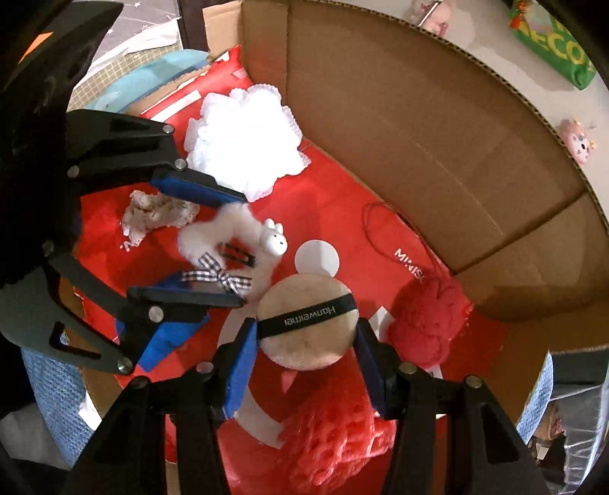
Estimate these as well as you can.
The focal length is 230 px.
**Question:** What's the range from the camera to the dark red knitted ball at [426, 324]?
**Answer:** 12.7 centimetres.

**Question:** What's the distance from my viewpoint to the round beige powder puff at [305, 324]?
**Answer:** 11.3 centimetres.

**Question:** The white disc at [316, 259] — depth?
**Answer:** 16.4 centimetres.

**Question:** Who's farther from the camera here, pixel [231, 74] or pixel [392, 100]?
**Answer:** Pixel [231, 74].

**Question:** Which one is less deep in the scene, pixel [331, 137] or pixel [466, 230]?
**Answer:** Pixel [466, 230].

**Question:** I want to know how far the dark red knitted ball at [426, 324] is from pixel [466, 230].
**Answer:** 6.7 centimetres.

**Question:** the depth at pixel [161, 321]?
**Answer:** 8.5 centimetres.

